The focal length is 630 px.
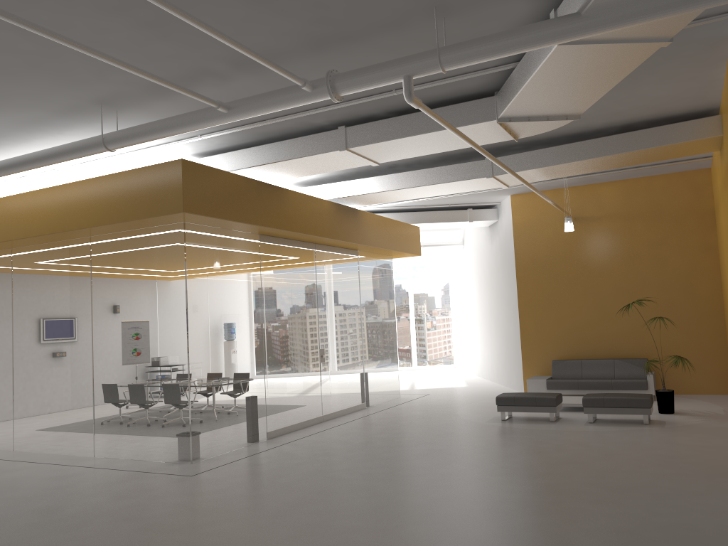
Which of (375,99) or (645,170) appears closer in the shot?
(375,99)

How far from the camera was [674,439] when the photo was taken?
844cm

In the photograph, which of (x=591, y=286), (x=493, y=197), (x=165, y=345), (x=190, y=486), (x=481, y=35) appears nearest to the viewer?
(x=481, y=35)

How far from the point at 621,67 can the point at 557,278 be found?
8.24 meters

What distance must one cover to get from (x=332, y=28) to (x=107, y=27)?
200 cm

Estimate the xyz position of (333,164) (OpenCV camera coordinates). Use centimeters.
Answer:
(-44, -159, 926)

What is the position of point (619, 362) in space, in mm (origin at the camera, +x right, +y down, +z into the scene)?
(5215, 1821, 12864)

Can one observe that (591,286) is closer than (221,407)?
No

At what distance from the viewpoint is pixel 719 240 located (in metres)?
12.0

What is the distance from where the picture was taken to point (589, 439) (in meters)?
8.77

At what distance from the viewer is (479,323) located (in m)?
18.1

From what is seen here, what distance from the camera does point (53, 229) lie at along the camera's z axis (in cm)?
914

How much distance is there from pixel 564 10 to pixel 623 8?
592 mm

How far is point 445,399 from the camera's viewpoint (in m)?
13.8

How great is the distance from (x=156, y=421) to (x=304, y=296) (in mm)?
3531

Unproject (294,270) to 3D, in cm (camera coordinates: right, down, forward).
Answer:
(-122, -4, 1108)

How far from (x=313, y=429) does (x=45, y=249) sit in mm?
5245

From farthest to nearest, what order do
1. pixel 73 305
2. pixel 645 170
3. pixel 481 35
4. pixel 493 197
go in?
pixel 493 197 > pixel 645 170 > pixel 73 305 > pixel 481 35

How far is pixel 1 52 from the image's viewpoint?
19.6 ft

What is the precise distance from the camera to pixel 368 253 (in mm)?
13704

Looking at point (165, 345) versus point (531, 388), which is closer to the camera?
point (165, 345)

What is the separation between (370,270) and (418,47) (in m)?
7.71

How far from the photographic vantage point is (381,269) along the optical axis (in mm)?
14213
